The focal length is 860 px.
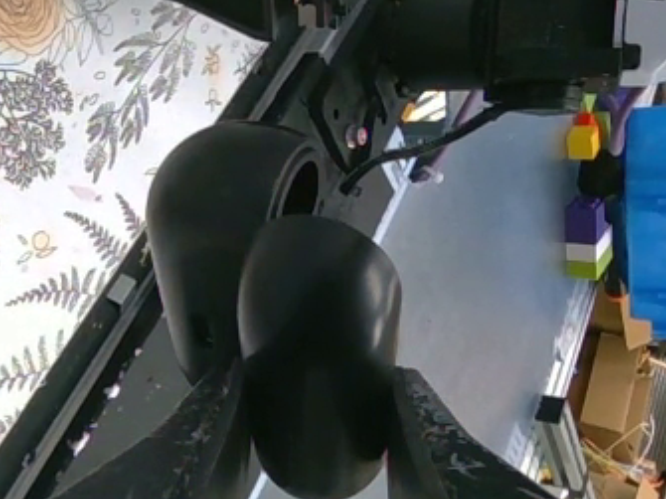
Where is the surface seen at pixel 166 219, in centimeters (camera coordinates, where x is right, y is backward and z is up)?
(-2.5, -12.8, 0.4)

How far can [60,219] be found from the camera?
334 mm

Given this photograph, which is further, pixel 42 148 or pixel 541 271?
pixel 541 271

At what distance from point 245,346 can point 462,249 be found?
556mm

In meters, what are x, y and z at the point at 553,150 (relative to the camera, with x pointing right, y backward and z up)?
(0.215, -0.841, 0.097)

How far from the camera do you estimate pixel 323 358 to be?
4.63 inches

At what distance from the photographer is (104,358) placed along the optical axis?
35.9 centimetres

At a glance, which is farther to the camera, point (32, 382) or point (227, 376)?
point (32, 382)

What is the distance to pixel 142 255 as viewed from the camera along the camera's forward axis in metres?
0.376

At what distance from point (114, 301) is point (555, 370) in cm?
64.5

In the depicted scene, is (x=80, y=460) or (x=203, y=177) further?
(x=80, y=460)

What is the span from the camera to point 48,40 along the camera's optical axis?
32.4 centimetres

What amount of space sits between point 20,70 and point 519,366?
59.7cm

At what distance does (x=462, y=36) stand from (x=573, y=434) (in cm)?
54.4

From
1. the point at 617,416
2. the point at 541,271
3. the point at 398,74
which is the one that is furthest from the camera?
the point at 617,416

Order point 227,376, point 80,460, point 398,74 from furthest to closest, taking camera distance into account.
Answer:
1. point 398,74
2. point 80,460
3. point 227,376

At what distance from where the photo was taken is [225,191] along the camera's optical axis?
12.5cm

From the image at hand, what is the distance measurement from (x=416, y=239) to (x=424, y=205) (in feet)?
0.086

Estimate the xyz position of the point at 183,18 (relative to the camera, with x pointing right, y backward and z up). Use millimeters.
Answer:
(-67, -386, 103)

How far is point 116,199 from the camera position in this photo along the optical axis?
14.09 inches

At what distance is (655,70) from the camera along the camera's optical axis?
0.432 m

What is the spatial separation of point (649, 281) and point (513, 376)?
0.255m

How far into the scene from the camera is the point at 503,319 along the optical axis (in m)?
0.760
